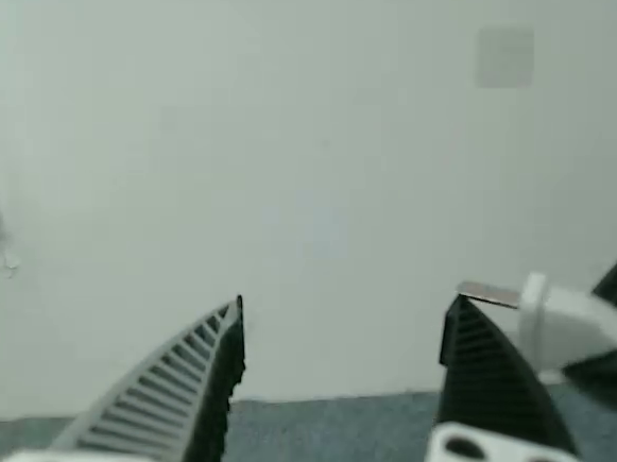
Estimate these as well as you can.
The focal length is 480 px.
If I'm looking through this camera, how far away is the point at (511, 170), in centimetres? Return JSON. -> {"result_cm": 48.3}
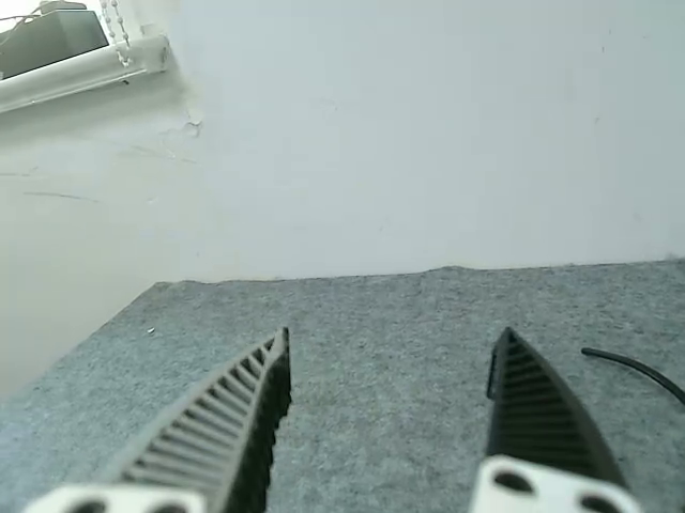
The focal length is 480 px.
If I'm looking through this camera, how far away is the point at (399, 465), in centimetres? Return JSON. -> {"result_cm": 27.9}
